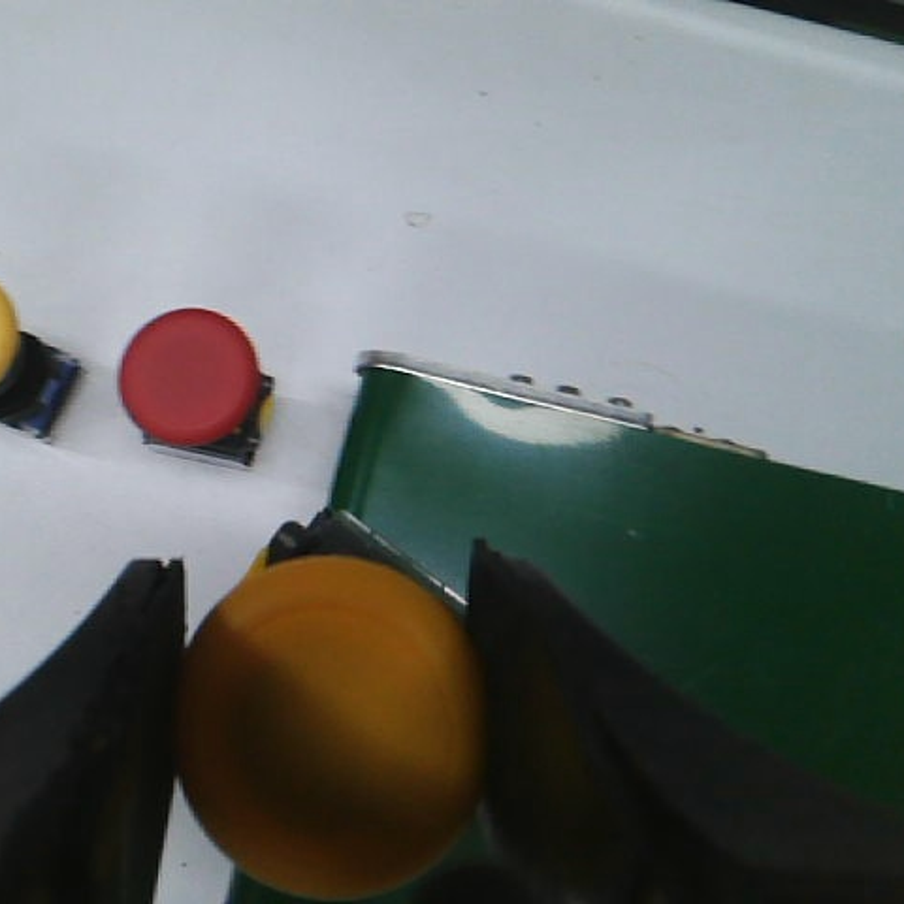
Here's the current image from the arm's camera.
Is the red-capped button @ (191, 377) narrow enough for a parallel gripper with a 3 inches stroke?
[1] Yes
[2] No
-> [1]
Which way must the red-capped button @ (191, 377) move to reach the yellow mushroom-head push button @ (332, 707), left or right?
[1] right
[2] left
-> [1]
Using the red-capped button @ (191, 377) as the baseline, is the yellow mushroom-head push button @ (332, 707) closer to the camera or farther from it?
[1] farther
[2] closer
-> [2]
